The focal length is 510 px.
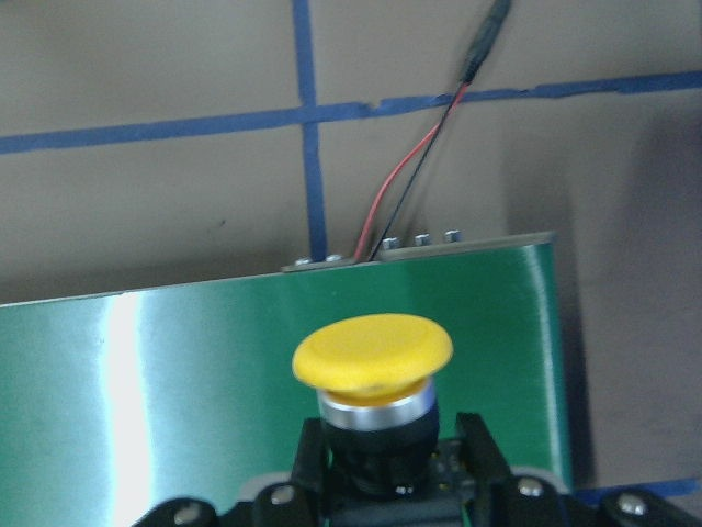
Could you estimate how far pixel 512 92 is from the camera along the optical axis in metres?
0.296

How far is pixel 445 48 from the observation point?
0.295 metres

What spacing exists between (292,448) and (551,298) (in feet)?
0.446

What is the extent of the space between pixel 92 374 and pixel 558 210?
0.856 feet

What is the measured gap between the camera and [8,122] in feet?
0.974

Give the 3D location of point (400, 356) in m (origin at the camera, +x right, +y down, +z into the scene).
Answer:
(0.012, 0.024, 0.131)

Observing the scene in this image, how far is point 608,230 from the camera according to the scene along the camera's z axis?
0.982 ft

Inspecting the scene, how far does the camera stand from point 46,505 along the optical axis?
232mm

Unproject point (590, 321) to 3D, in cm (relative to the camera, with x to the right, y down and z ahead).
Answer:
(14.0, 3.4, 30.1)

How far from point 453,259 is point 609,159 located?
0.139m

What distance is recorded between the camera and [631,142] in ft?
0.976

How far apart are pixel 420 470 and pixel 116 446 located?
0.535ft

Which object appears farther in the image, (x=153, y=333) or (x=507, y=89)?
(x=507, y=89)

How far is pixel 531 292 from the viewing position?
0.753 feet

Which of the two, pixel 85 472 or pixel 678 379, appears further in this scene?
pixel 678 379

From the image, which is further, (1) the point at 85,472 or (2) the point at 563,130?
(2) the point at 563,130

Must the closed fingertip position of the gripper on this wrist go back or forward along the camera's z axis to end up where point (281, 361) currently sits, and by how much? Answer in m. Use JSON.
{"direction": "forward", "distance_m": 0.070}

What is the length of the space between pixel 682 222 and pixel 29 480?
1.214ft

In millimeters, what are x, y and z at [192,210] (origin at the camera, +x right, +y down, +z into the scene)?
(-94, -31, 299)

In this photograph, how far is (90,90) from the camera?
0.972 feet

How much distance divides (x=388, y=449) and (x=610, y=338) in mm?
225

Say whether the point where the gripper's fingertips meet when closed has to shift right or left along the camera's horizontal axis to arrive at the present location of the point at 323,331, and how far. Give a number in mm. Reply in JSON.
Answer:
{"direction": "left", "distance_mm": 21}

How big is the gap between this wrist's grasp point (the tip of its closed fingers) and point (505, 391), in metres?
0.091

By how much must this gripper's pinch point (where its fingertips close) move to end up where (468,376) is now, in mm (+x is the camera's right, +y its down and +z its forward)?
(41, -7, 71)

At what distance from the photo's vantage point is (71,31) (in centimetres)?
29.5
